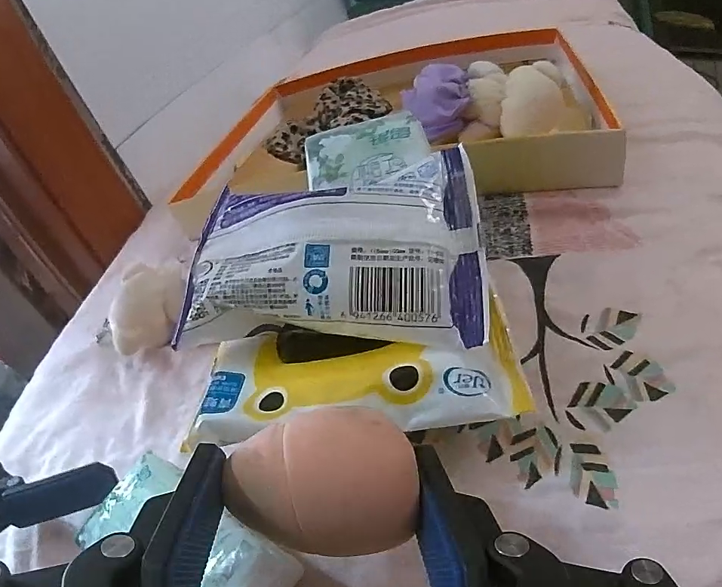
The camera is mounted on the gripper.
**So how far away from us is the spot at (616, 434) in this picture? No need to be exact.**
136 mm, roughly.

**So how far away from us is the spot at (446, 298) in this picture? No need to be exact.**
144 mm, roughly.

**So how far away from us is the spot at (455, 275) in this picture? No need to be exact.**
146 mm, roughly.

